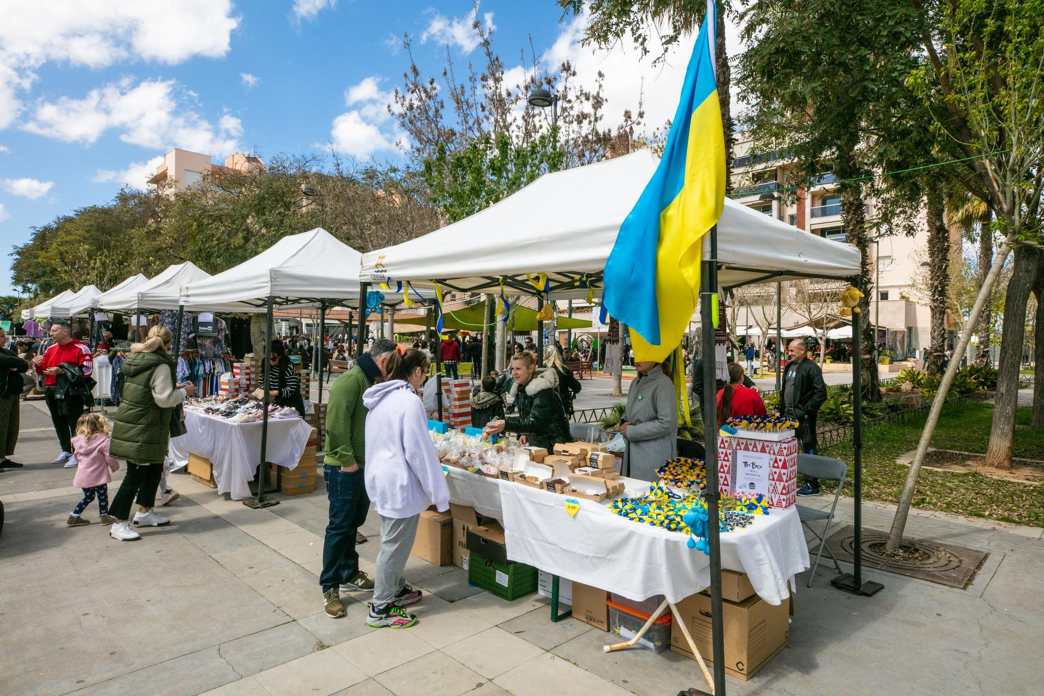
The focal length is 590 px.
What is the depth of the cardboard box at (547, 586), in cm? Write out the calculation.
Edge pixels: (537, 581), (572, 594)
True span ~ 26.3 cm
Apparent span = sqrt((572 - 537)**2 + (594 - 581)**2) = 37 px
Depth = focal length * true span / apparent span = 590 * 26.3 / 37 = 419.4 cm
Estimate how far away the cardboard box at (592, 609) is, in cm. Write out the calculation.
Edge pixels: (573, 581), (607, 630)
True span ~ 39.1 cm
Apparent span = sqrt((607 - 573)**2 + (630 - 581)**2) = 60 px
Depth = focal length * true span / apparent span = 590 * 39.1 / 60 = 384.5 cm
